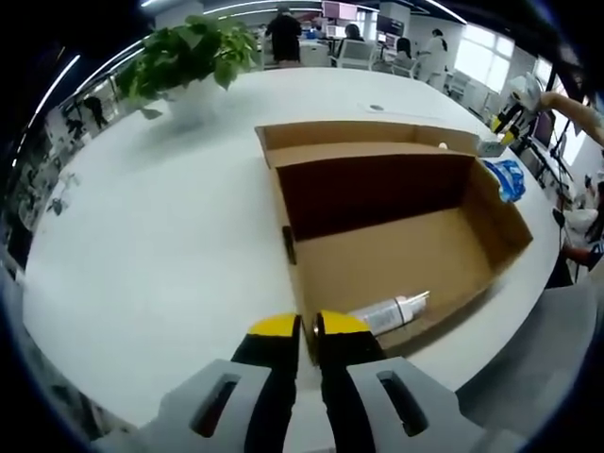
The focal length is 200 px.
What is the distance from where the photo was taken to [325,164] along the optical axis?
17.7 cm

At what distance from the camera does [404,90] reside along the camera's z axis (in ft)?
2.087

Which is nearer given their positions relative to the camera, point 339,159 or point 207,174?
point 339,159

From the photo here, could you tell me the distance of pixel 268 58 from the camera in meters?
1.977

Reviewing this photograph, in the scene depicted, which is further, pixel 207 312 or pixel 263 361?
pixel 207 312

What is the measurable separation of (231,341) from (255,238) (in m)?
0.120

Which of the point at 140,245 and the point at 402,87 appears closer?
the point at 140,245

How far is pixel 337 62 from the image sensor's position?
189.7 centimetres

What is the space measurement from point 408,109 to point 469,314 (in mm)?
577

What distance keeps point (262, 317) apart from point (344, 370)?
0.460 feet

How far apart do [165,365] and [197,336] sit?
0.063 m

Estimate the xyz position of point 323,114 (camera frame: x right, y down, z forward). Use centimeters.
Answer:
(3.2, -25.8, 41.5)

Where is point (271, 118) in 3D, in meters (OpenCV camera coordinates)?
(-0.086, -0.242, 0.401)

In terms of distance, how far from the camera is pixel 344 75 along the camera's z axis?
2.273 feet

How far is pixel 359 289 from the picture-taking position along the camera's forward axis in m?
0.194

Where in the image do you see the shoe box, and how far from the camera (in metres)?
[396,226], 0.238 metres

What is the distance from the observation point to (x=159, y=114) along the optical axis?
36.3 cm

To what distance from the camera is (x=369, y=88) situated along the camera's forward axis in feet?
1.915
